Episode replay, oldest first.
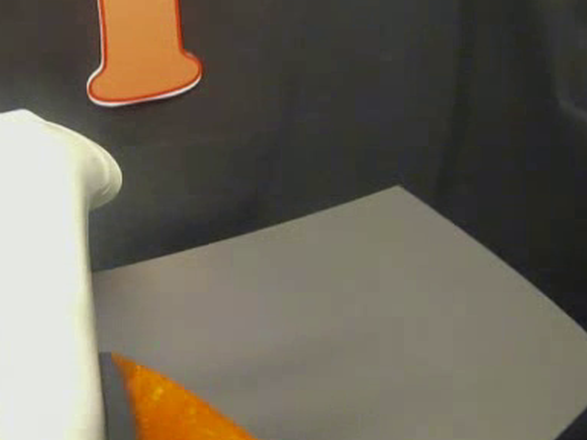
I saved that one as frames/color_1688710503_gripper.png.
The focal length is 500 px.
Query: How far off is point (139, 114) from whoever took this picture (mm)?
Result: 666 millimeters
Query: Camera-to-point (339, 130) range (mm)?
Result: 868 millimeters
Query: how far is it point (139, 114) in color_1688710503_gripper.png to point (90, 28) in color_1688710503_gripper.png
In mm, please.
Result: 161 millimeters
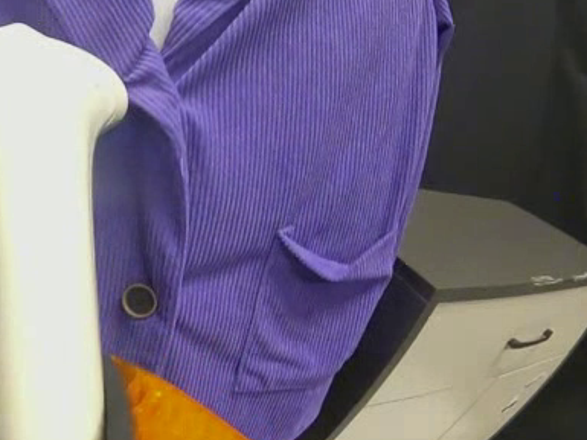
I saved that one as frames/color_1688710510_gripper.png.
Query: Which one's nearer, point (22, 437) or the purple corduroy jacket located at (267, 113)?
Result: point (22, 437)
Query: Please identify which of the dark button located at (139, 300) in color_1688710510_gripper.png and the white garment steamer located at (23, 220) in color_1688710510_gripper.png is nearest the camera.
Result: the white garment steamer
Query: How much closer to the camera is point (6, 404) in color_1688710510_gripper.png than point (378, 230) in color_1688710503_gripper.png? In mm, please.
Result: 370 millimeters
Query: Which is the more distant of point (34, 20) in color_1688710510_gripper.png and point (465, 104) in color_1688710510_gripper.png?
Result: point (465, 104) in color_1688710510_gripper.png
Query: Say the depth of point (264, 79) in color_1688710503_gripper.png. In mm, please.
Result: 732 millimeters
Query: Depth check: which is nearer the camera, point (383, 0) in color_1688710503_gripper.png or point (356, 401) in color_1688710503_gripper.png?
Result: point (356, 401) in color_1688710503_gripper.png
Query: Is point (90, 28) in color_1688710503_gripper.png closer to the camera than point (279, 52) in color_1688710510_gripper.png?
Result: no
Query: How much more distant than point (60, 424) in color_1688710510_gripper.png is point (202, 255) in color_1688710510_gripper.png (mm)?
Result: 208 millimeters
